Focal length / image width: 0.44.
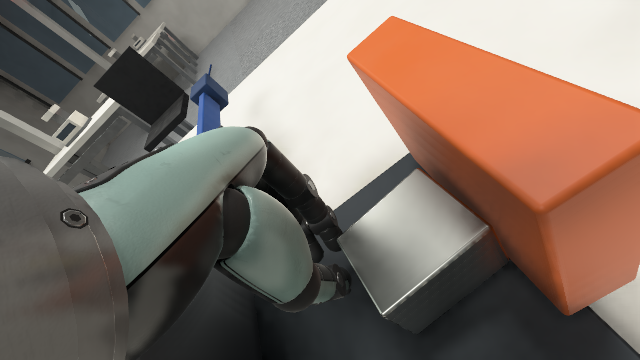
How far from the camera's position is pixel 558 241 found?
7.3 centimetres

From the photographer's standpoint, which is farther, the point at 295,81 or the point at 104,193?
the point at 295,81

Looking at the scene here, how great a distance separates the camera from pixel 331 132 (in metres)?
0.353

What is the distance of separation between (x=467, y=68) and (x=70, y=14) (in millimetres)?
7116

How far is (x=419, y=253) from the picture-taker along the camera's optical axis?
0.130 metres

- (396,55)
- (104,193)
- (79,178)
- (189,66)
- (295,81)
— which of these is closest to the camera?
(104,193)

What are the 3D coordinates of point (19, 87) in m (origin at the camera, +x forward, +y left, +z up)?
(5.397, 5.484, 1.688)

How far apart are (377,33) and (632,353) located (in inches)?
6.39

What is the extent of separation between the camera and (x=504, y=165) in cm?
7.2

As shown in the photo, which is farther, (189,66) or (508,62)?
(189,66)

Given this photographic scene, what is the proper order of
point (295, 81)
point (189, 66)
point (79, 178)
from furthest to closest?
point (79, 178) > point (189, 66) > point (295, 81)

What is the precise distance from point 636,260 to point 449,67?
0.091 meters

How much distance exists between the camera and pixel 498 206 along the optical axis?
0.088 m

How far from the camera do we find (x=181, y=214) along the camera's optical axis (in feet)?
0.225

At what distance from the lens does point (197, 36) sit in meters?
5.750

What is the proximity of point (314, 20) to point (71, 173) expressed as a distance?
309.7 cm

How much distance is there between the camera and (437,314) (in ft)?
0.475

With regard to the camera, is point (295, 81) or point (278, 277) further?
point (295, 81)

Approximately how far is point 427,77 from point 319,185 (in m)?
0.216

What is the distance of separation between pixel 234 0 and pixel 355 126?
6.418 meters

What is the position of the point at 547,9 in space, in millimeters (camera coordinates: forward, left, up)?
(258, -198, 149)

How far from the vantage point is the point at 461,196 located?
0.139 meters

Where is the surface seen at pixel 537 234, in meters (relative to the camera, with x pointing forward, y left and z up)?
(0.073, -0.054, -0.014)
